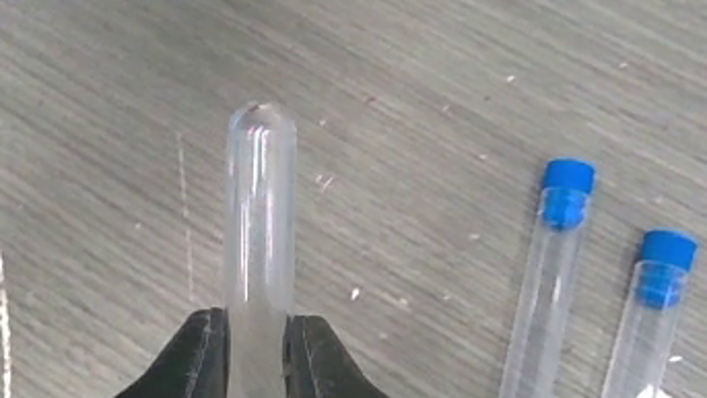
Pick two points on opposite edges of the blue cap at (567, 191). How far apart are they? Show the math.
Real span ≈ 1.9 cm
Edges: (565, 230), (569, 160)
Span in the image = √((569 − 565)² + (230 − 160)²) = 70 px
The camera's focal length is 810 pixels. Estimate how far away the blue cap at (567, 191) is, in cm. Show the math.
Depth = focal length × real span / span in the image = 810 × 1.9 / 70 = 22.0 cm
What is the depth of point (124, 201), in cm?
23.3
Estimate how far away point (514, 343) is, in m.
0.216
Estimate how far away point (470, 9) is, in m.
0.241
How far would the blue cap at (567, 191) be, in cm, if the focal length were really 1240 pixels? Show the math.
Depth = focal length × real span / span in the image = 1240 × 1.9 / 70 = 33.7 cm
